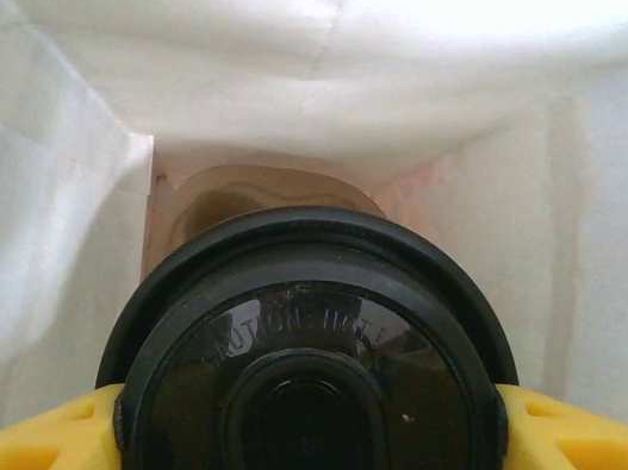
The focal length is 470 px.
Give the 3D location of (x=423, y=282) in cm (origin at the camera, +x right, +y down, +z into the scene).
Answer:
(2.3, 1.0, 9.8)

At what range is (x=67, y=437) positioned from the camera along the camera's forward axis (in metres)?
0.07

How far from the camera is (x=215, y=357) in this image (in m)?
0.08

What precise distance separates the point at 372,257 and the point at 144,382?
48 millimetres

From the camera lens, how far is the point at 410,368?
0.268 ft

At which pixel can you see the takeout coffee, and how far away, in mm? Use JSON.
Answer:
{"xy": [311, 409], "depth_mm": 81}

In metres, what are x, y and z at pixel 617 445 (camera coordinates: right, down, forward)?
(0.044, 0.031, 0.068)

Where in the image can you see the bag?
(31, 314)

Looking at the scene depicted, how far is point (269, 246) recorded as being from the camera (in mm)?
94

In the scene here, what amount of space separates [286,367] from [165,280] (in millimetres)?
33

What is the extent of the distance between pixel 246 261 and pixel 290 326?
1.6 cm

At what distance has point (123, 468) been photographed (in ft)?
0.24

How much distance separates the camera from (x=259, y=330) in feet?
0.27

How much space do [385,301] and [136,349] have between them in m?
0.05

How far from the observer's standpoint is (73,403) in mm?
82

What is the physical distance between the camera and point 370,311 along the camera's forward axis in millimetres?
82
